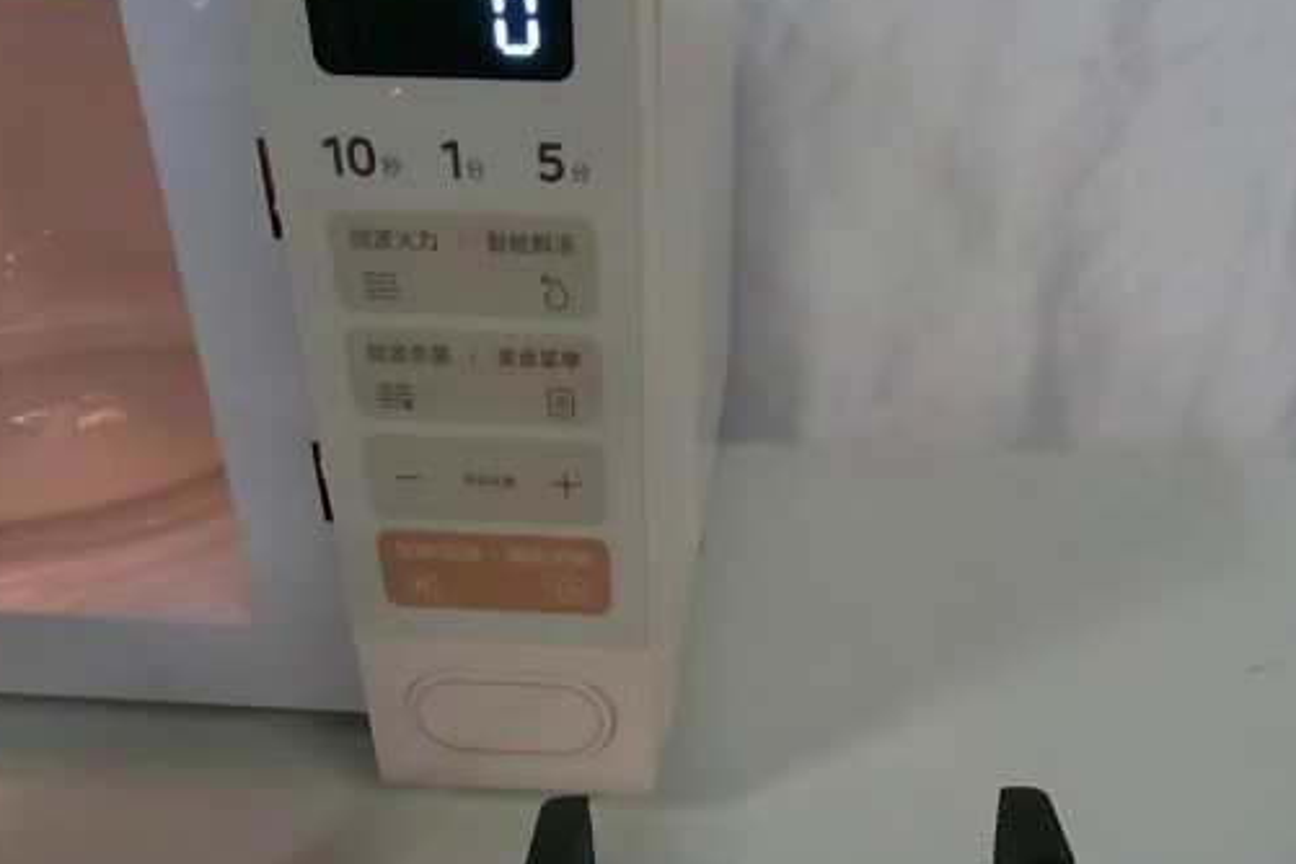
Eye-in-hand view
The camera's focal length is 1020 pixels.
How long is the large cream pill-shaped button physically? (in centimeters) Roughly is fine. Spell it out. six centimetres
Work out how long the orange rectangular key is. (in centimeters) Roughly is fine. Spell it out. six centimetres
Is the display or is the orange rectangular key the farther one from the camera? the orange rectangular key
